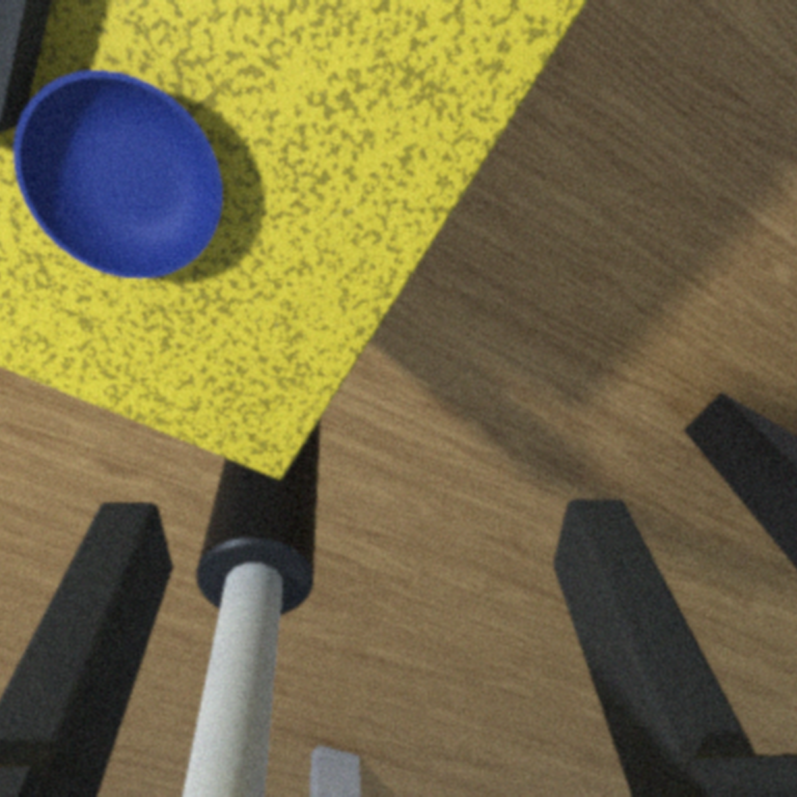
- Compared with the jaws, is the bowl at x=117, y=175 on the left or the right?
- Left
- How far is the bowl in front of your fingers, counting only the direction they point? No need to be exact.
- 23 centimeters
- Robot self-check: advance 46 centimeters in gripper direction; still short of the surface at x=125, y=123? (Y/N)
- N
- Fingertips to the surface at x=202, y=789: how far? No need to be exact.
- 25 centimeters
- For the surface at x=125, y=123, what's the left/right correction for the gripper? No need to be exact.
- Left 12 centimeters
